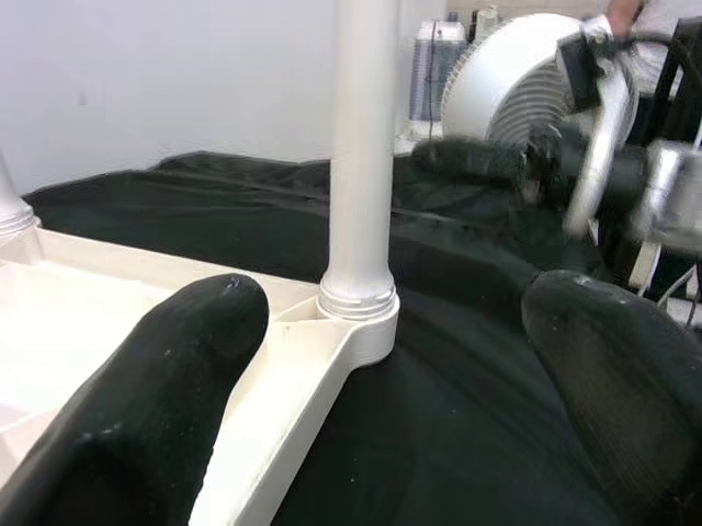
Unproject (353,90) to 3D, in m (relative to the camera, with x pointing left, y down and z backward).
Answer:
(0.000, -0.088, -0.232)

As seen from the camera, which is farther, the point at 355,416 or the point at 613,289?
the point at 355,416

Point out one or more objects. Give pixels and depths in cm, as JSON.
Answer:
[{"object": "fan", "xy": [516, 76], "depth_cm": 59.3}]

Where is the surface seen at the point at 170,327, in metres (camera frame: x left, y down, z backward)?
(0.029, 0.011, -0.072)

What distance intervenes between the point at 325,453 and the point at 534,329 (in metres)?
0.180

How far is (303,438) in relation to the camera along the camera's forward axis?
229 millimetres

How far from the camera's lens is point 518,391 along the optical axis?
278 millimetres

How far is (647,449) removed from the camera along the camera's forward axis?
2.60 inches

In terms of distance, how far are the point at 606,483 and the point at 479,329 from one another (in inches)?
10.22

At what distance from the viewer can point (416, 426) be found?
257 millimetres

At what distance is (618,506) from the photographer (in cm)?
7.0

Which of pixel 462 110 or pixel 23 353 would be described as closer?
pixel 23 353

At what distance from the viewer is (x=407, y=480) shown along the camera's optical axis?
9.01 inches

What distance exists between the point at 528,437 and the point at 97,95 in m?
0.631

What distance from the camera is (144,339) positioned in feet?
0.229

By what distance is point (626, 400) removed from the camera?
70mm

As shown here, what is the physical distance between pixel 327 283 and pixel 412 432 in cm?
10.0

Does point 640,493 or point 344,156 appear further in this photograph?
point 344,156
